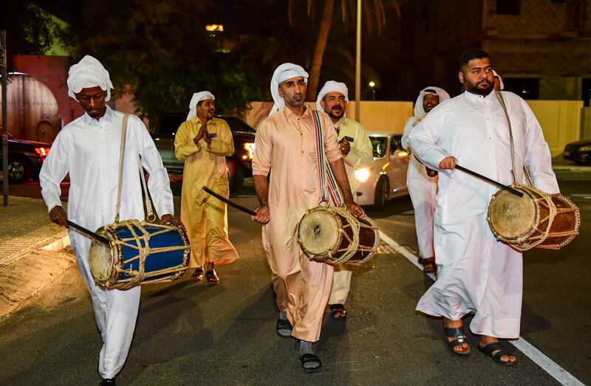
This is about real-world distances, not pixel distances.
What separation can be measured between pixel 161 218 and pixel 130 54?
22115mm

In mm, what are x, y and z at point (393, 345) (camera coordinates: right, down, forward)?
(750, 1171, 5770)

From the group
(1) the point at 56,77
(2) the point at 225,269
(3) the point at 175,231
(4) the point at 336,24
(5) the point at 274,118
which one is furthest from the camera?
(4) the point at 336,24

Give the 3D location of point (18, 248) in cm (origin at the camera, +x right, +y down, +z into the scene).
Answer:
(-335, 67, 910)

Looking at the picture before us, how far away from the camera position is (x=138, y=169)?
4.96 meters

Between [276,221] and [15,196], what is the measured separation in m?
11.3

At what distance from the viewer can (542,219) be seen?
491 centimetres

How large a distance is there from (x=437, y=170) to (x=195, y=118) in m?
3.64

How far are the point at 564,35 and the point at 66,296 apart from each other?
28348 mm

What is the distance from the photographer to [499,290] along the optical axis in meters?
5.44

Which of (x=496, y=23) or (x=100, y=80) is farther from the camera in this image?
(x=496, y=23)

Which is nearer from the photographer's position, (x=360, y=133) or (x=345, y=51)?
(x=360, y=133)

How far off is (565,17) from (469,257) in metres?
29.2

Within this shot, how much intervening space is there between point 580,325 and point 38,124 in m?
23.5

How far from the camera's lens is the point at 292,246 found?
5.64m

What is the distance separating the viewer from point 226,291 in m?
7.73

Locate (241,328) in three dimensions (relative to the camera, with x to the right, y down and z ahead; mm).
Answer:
(-457, 1138, 6344)

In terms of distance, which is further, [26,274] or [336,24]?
[336,24]

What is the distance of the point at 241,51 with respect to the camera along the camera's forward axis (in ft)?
95.6

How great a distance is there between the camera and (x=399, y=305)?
23.1 ft

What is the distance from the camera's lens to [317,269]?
546 centimetres

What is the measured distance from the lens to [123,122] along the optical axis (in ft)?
16.1

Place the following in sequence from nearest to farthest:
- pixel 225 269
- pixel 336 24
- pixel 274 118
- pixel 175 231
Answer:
pixel 175 231 → pixel 274 118 → pixel 225 269 → pixel 336 24
